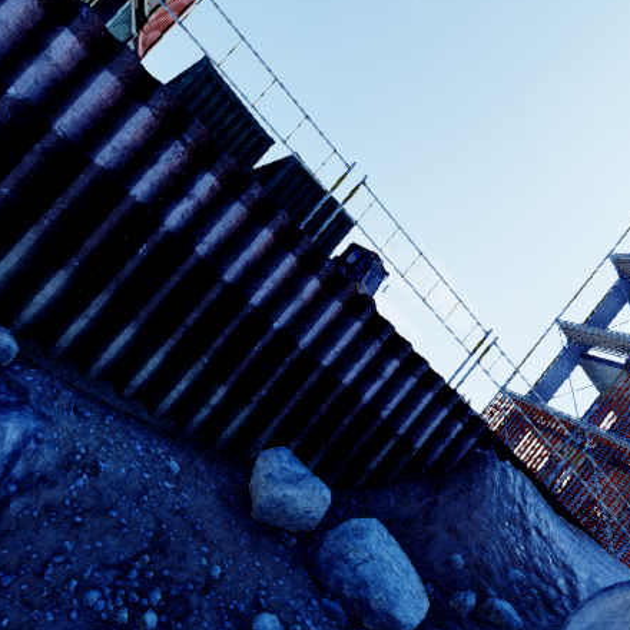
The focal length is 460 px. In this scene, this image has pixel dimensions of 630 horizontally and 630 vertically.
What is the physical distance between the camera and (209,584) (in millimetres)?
4256

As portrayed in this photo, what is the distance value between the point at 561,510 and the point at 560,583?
9.91ft

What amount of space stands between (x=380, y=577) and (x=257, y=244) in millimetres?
4465

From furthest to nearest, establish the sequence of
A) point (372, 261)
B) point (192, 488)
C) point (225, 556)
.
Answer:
point (372, 261) > point (192, 488) > point (225, 556)

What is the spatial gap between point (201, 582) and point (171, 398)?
2.58 m

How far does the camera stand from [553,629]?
6.25 meters

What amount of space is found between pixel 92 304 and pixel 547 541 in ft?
27.9

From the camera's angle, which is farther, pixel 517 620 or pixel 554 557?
pixel 554 557

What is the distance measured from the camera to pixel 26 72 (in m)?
5.03

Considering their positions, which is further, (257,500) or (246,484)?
(246,484)

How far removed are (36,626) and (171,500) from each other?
6.13ft

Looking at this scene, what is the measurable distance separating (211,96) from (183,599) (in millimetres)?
10616

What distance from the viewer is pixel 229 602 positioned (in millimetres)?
4181

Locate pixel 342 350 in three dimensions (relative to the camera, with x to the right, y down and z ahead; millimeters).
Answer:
(433, 581, 7196)

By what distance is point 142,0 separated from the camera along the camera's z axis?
1120 centimetres

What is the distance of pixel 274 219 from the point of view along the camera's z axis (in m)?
6.34

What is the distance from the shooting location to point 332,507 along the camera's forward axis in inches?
268

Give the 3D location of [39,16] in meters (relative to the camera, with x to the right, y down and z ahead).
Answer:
(-2.96, -3.17, 5.10)

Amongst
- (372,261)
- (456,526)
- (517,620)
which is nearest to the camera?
(517,620)

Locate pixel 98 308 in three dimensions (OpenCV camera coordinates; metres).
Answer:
(-2.70, -0.06, 5.66)

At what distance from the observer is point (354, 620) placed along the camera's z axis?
4.87 metres

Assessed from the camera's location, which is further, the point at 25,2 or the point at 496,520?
the point at 496,520

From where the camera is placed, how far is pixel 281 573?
4974 mm
